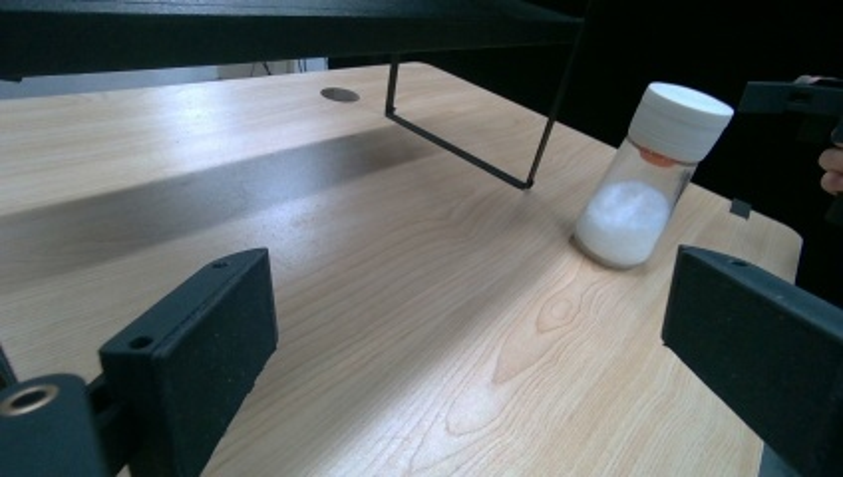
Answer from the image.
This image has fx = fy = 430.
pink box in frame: false
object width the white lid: 2.1 inches
